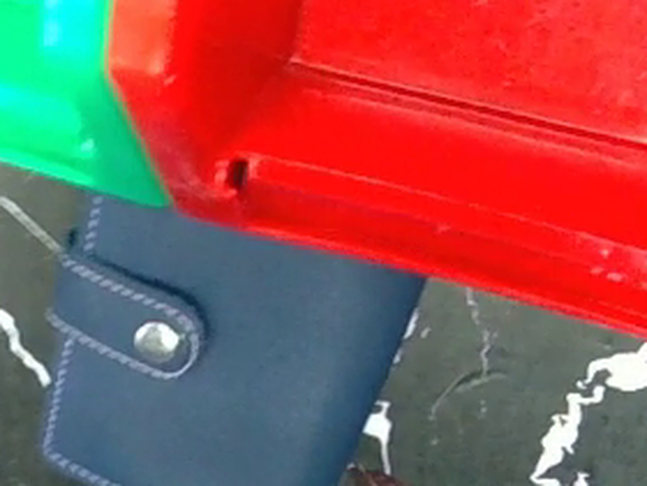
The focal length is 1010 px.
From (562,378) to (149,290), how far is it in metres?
0.091

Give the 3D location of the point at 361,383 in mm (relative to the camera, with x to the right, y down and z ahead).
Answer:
(7, 31, 222)

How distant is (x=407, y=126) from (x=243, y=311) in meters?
0.051

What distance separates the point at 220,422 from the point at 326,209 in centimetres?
7.1

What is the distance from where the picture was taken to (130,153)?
17.5 centimetres

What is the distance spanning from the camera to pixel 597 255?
0.173 m

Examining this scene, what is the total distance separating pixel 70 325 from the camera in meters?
0.226

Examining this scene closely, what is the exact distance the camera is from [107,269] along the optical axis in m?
0.219

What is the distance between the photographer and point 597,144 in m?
0.204

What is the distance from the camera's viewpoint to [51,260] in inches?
9.70

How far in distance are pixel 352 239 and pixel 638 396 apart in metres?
0.085

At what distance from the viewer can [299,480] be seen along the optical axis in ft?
0.759

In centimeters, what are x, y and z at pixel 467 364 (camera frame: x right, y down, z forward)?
(3.1, 2.8, 23.4)

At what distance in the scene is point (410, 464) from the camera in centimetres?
24.7

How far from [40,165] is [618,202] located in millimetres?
105

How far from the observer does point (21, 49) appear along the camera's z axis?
0.643 ft

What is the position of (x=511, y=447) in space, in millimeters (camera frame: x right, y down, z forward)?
(42, 47, 239)
